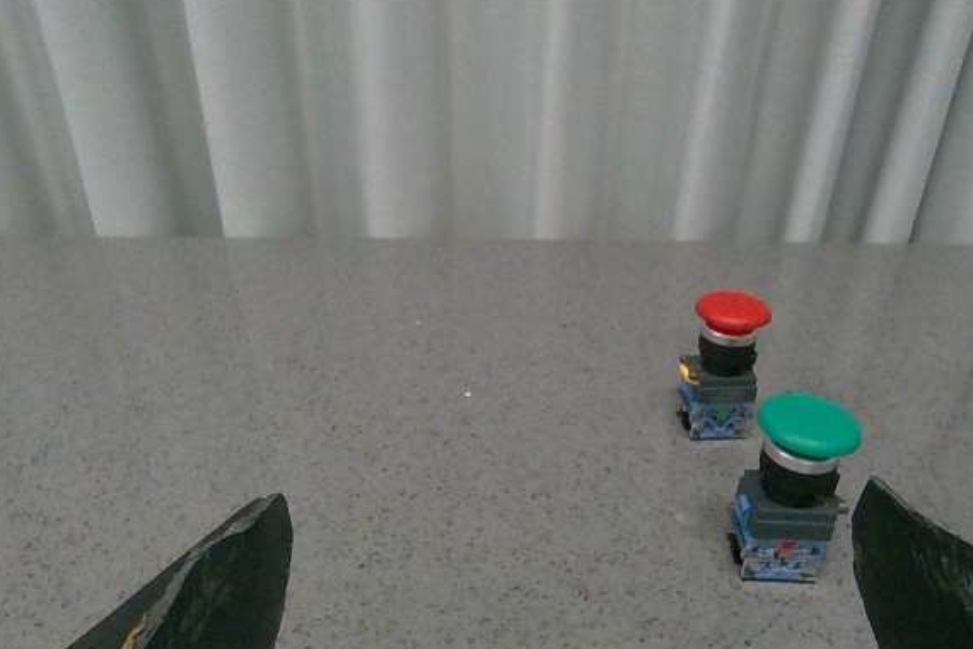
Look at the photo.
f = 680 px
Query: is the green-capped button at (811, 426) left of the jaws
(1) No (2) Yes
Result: 1
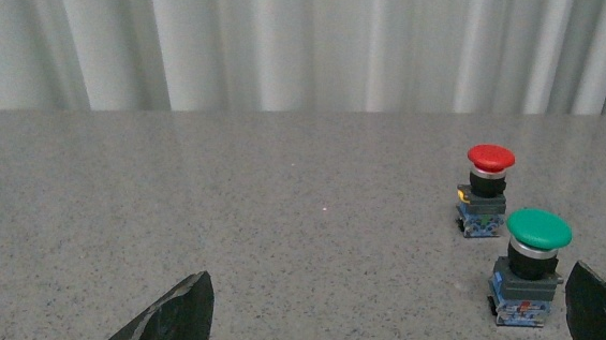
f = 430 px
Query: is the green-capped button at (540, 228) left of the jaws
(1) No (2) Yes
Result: 1
